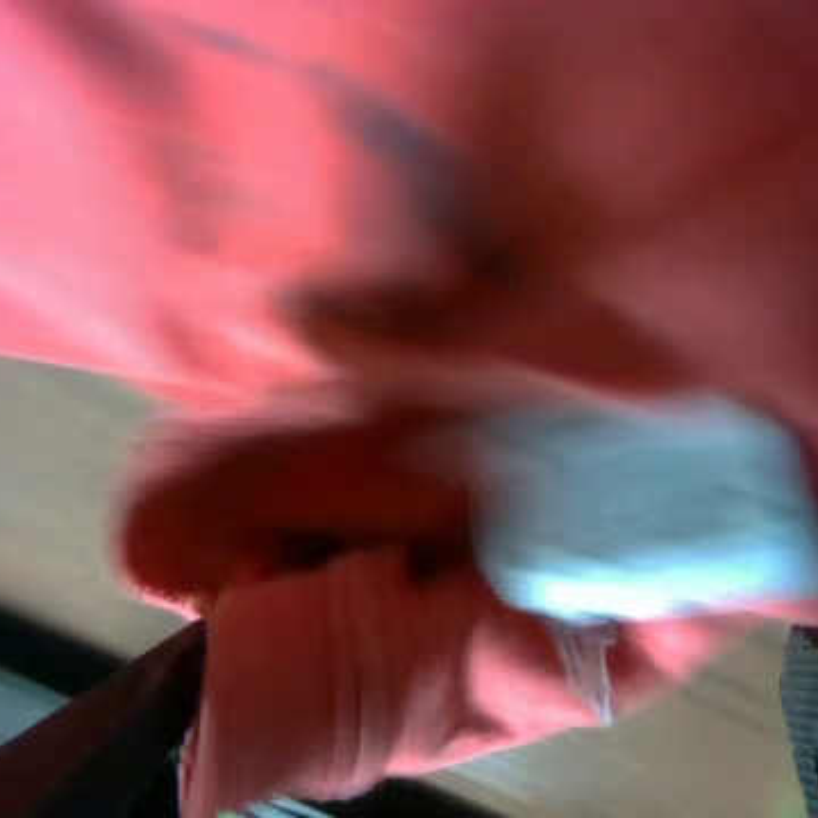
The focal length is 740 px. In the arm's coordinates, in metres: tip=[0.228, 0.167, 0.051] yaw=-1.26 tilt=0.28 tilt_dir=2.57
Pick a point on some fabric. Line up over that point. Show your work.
Fabric: pixel (369, 219)
Spot straight below the gripper: (570, 415)
Error right in the picture ≈ -0.041 m
Error up in the picture ≈ 0.033 m
Picture right, in the arm's axes = (cos(yaw), sin(yaw)) = (cos(-1.26), sin(-1.26)) = (0.306, -0.952)
Picture up, in the arm's axes = (-sin(yaw), cos(yaw)) = (0.952, 0.306)
Move = error right * picture right + error up * picture up = -0.041 * (0.306, -0.952) + 0.033 * (0.952, 0.306) = (0.019, 0.049) m
Target = tip + move = (0.228, 0.167) + (0.019, 0.049) = (0.247, 0.216) m
Length of the move = sqrt(0.019^2 + 0.049^2) = 0.053 m
Lined up before moving (within 0.02 m)? 0.053 >= 0.02, so no
